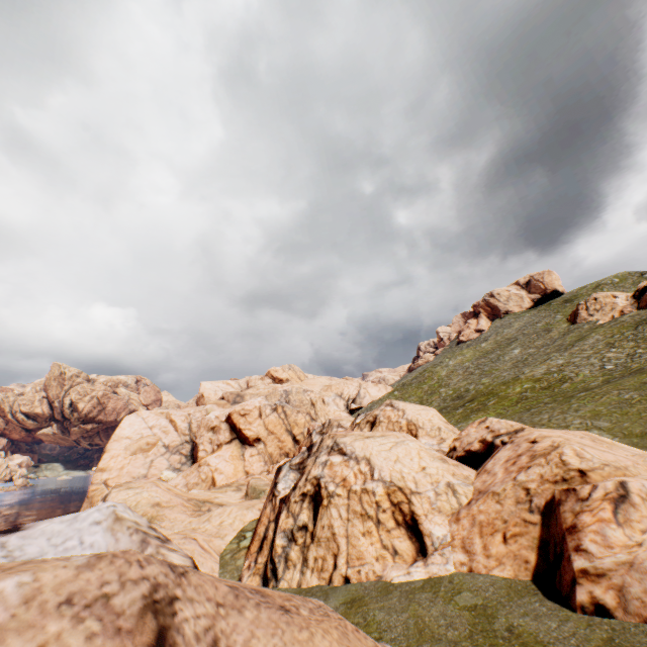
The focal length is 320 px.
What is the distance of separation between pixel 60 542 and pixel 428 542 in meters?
12.3

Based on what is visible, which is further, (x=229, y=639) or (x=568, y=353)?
(x=568, y=353)

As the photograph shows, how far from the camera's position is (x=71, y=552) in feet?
23.4

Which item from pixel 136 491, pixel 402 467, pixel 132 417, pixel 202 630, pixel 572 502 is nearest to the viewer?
pixel 202 630

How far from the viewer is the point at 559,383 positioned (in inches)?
1620

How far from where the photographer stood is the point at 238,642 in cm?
527

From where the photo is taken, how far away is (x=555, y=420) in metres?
25.5

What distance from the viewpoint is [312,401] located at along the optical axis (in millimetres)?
74625

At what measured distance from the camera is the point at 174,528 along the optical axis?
21703 millimetres

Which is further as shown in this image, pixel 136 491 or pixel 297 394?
pixel 297 394

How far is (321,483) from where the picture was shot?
16.9 metres

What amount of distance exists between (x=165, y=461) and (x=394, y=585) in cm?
7032

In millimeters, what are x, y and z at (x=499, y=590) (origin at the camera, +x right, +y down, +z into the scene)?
(5274, 7994, 9672)

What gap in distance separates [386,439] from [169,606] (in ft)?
48.8

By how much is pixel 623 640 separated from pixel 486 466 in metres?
9.37

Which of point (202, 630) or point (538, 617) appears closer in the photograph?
point (202, 630)

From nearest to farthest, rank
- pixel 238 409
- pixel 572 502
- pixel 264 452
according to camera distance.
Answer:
pixel 572 502 → pixel 264 452 → pixel 238 409

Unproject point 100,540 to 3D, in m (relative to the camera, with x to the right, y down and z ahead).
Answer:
(-5.26, 5.11, 7.63)

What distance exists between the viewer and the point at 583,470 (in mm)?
10617

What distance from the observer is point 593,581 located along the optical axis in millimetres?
7895

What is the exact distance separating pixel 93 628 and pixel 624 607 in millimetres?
10554

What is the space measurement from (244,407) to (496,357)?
58320 millimetres

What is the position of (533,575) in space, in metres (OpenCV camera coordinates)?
(6.34, 7.63, 9.78)
